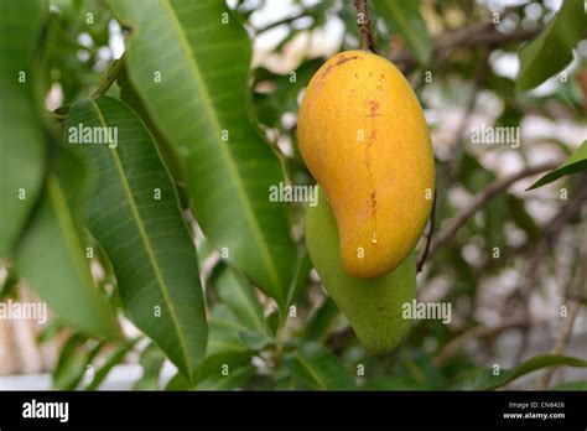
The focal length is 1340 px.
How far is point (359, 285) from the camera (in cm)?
83.4
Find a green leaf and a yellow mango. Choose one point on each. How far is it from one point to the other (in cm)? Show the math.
Green leaf: pixel (143, 233), depth: about 72.4 cm
Yellow mango: pixel (369, 157), depth: about 72.1 cm
Gap in the image plane: about 12.9 cm
Depth gap = 72.4 - 72.1 = 0.3 cm
Straight-line distance = sqrt(gap in the image plane^2 + depth gap^2) = sqrt(12.9^2 + 0.3^2) = 12.9 cm
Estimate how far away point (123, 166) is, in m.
0.739
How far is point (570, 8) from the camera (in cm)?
91.2
